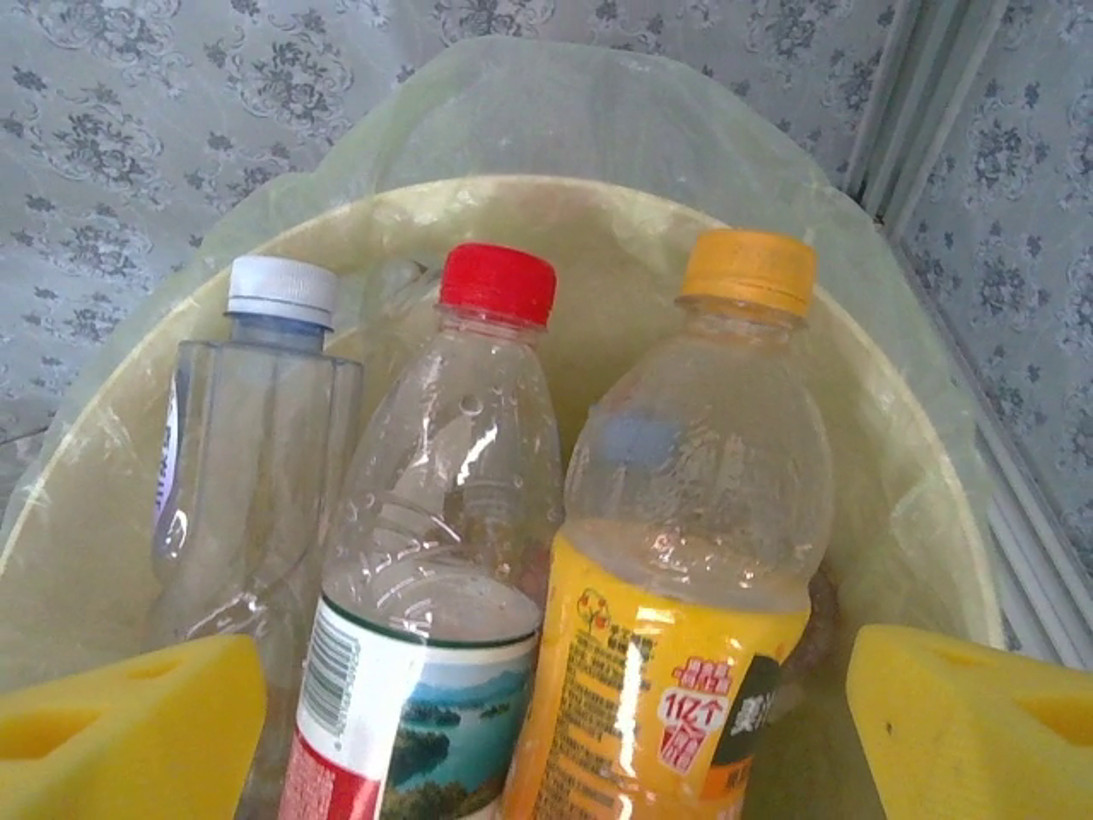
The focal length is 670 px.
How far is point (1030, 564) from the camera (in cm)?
41.3
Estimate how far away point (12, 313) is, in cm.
46.3
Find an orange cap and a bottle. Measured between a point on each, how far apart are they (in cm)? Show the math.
Orange cap: at (764, 269), depth ~ 15.3 cm
Bottle: at (692, 537), depth ~ 14.1 cm
Difference across the image ~ 6.2 cm
Depth difference = 15.3 - 14.1 = 1.2 cm
Straight-line distance = sqrt(difference across the image**2 + depth difference**2) = sqrt(6.2**2 + 1.2**2) = 6.3 cm
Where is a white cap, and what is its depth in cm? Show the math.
Location: (270, 286)
Edge pixels: (231, 281), (336, 298)
Apparent size = sqrt((336 - 231)**2 + (298 - 281)**2) = 106 px
Actual size ~ 3.2 cm
Distance from the camera = focal length * actual size / apparent size = 670 * 3.2 / 106 = 20.2 cm
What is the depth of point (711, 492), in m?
0.143
